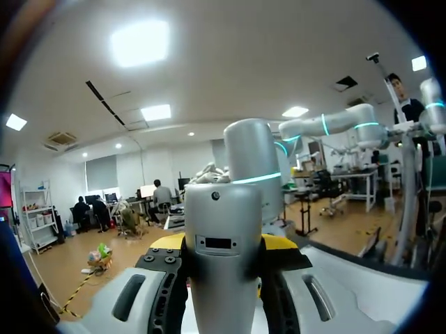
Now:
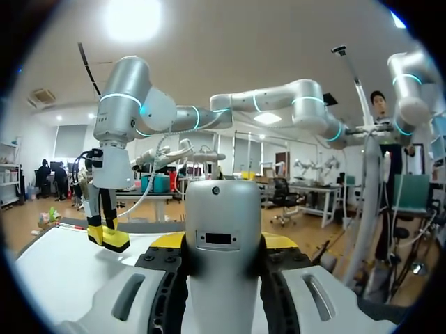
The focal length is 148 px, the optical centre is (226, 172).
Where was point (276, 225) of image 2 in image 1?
[325, 217]
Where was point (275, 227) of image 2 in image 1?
[325, 220]
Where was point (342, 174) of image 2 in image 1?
[375, 152]
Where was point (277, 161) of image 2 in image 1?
[311, 152]
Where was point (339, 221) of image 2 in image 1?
[381, 202]
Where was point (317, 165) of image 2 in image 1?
[352, 149]
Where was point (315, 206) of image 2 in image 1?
[357, 191]
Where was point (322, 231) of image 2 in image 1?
[368, 215]
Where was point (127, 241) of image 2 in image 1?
hidden
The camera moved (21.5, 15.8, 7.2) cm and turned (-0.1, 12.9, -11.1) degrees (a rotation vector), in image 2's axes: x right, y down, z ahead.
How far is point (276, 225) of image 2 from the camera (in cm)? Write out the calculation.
Same point in image 1: (325, 217)
Lens distortion: too large to triangulate
Depth by eye ≈ 255.2 cm
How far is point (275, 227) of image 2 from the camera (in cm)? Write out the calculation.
Same point in image 1: (325, 220)
Lens distortion: too large to triangulate
Depth by eye ≈ 241.5 cm
